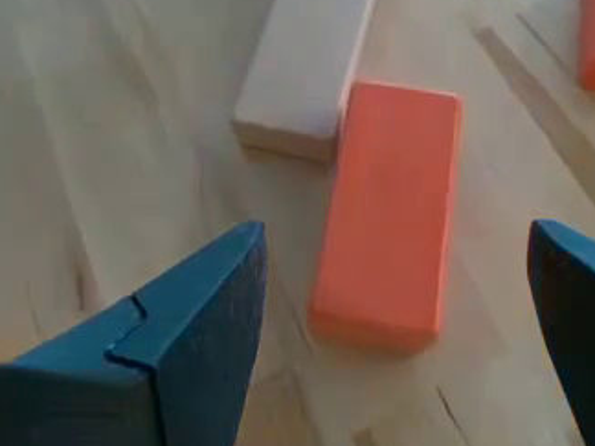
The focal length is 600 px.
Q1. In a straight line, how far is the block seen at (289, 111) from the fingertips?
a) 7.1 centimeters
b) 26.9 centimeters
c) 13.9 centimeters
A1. a

